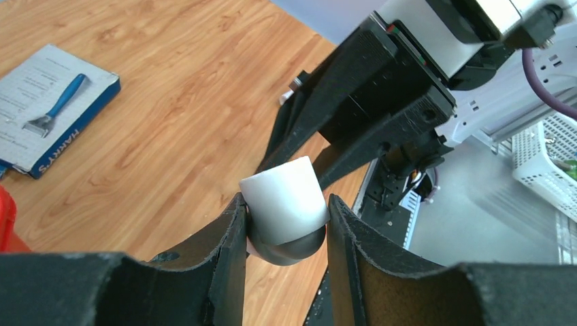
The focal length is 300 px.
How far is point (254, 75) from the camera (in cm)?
61.2
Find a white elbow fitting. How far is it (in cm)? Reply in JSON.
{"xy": [281, 191], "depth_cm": 11.9}
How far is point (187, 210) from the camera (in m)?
0.447
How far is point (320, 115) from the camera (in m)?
0.179
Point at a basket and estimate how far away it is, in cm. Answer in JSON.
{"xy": [537, 173], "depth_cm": 69.9}
